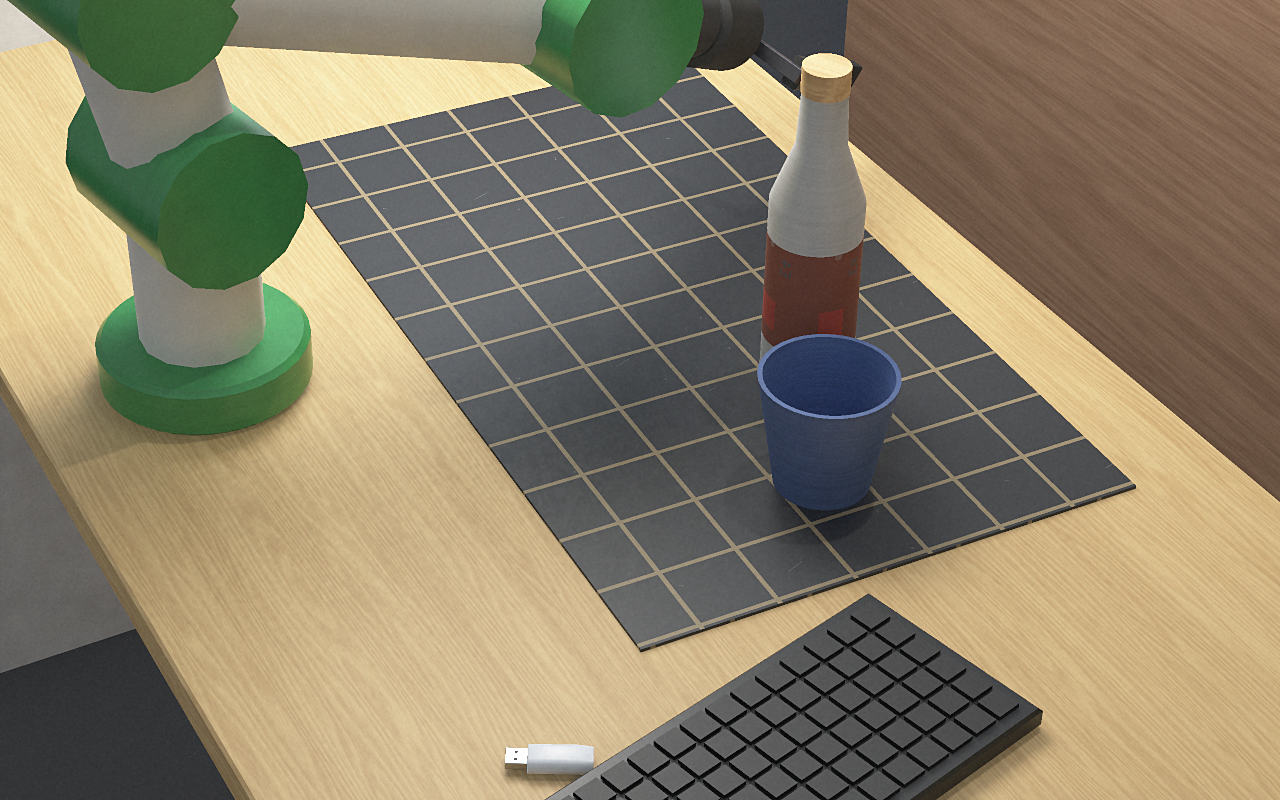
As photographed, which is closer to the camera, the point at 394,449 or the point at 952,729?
the point at 952,729

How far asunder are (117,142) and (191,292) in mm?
112

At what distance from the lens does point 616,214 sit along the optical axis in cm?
177.3

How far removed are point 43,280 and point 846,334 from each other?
552mm

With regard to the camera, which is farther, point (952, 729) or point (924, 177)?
point (924, 177)

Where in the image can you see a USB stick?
(551,759)

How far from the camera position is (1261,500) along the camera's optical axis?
152.8 cm

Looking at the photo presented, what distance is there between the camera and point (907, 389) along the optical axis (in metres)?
1.610

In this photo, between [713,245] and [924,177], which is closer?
[713,245]

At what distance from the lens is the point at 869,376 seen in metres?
1.518

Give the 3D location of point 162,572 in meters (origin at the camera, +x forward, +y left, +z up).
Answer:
(1.457, 0.279, -0.101)

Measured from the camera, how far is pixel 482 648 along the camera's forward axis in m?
1.409

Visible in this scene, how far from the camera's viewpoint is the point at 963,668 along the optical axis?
1377mm

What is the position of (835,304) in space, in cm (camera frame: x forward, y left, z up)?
(154.8, -12.1, 5.9)

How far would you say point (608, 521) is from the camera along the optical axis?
1.497 meters

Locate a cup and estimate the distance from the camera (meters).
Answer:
(824,444), 1.468 meters

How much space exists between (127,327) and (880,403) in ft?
1.582

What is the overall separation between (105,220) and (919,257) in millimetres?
572

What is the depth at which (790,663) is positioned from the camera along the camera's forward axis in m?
1.378
